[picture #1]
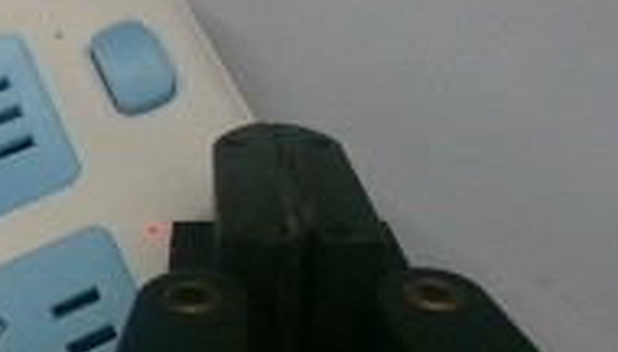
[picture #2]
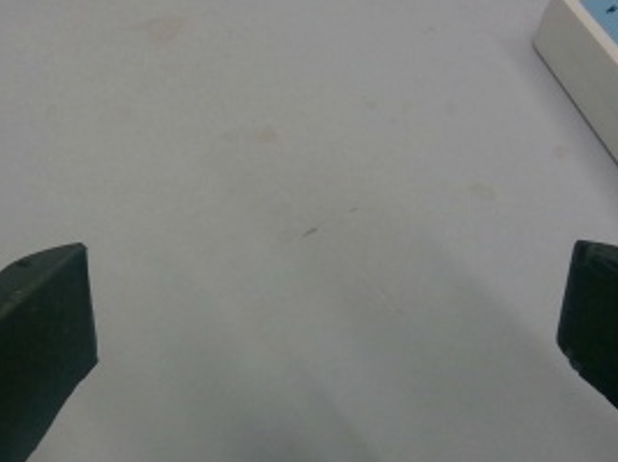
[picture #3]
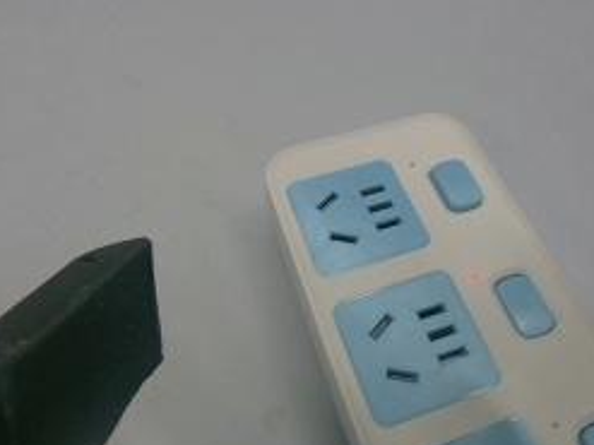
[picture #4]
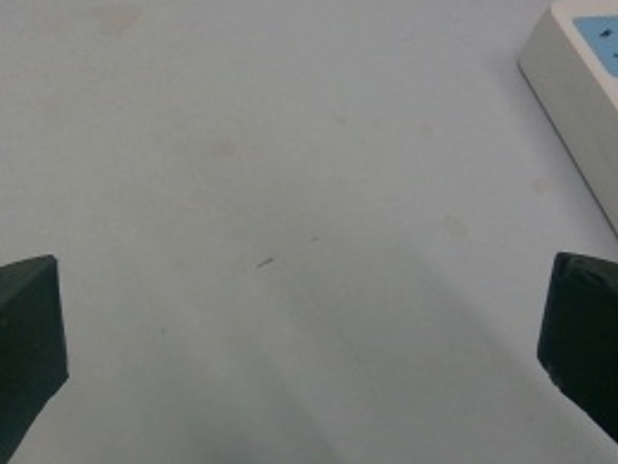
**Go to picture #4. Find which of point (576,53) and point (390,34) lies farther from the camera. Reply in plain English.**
For point (576,53) versus point (390,34), the deeper object is point (390,34).

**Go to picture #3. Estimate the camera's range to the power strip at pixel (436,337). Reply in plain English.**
Seen from the camera, the power strip at pixel (436,337) lies at a depth of 13.2 cm.

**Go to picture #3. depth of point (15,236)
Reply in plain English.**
The camera's distance to point (15,236) comes out to 19.0 cm.

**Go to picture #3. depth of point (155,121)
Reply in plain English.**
Point (155,121) appears at a camera distance of 21.9 cm.

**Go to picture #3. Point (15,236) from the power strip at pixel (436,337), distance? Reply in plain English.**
As the crow flies, point (15,236) to the power strip at pixel (436,337) is 14.7 cm.

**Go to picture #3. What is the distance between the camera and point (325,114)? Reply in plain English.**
From where the picture was taken, point (325,114) is about 21.7 cm away.

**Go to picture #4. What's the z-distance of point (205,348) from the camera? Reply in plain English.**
In camera coordinates, point (205,348) has a depth of 15.3 cm.

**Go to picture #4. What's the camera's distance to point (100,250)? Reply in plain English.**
Judging by eye, point (100,250) is 16.4 cm from the camera.

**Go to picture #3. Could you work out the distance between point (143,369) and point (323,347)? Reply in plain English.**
As the crow flies, point (143,369) to point (323,347) is 5.6 cm.

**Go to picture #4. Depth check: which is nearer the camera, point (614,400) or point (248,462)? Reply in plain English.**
Out of point (614,400) and point (248,462), closest to the camera is point (614,400).

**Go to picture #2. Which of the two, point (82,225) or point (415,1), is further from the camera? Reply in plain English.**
Ranking point (82,225) and point (415,1) by depth, the farther comes out as point (415,1).

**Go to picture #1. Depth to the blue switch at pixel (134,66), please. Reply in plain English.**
The camera sees the blue switch at pixel (134,66) at a depth of 12.3 cm.

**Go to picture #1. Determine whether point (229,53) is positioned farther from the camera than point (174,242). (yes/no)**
Yes.

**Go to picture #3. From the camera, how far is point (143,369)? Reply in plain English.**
The camera depth at point (143,369) is 8.9 cm.

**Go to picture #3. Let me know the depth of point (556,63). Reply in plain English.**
The distance from the camera to point (556,63) is 23.0 cm.

